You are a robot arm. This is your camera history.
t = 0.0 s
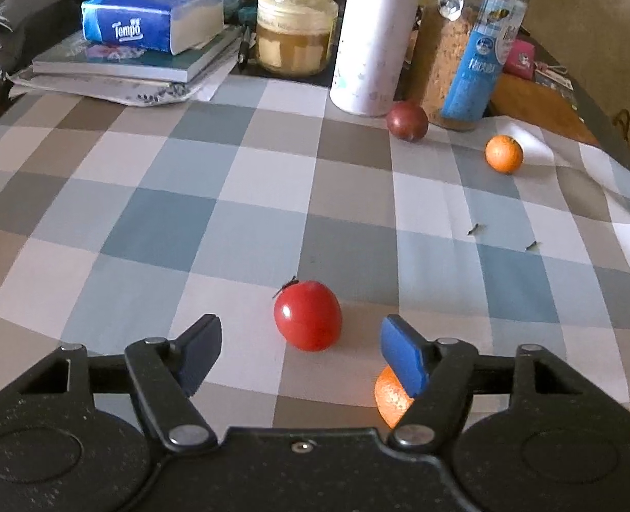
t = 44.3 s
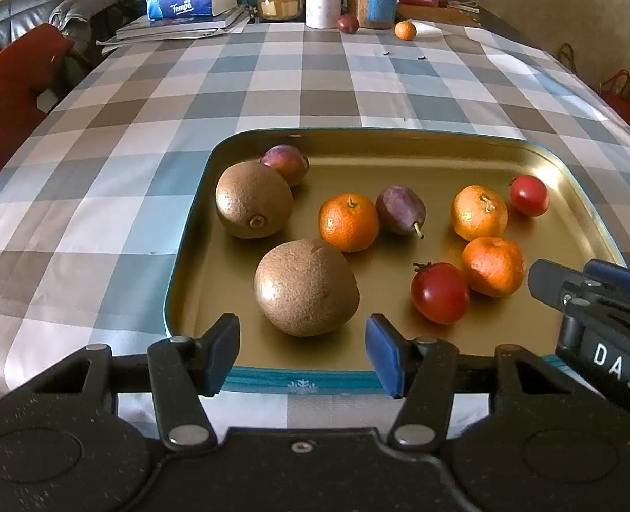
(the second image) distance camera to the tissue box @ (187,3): 0.602 m.
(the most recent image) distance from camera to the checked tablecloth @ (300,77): 0.457 m.
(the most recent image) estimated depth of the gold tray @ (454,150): 0.322 m.
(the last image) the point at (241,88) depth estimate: 0.439 m.
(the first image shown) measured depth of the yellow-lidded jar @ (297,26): 0.346 m.
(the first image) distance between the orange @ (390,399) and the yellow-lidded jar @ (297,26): 0.356 m.
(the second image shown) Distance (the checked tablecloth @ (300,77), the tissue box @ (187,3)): 0.377 m.
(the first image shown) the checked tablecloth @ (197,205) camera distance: 0.261 m.
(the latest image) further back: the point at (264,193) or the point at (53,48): The point at (53,48).
